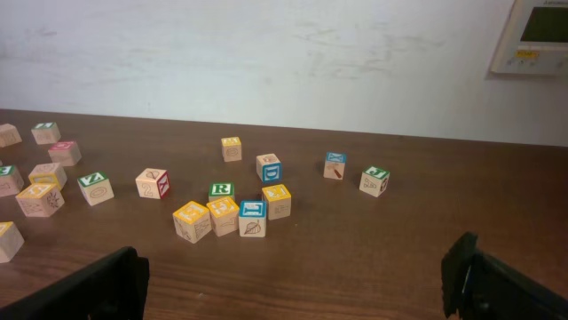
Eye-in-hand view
depth to the point at (73, 292)	2.5 inches
distance the point at (366, 207) to the point at (73, 292)	14.9 inches
sensor-to-point at (526, 274) distance	12.1 inches
distance the point at (510, 304) to the point at (193, 90)	24.9 inches
greater camera distance (the point at (193, 90), the point at (366, 207))	the point at (193, 90)
the point at (548, 216) vs the point at (510, 304) farther	the point at (548, 216)
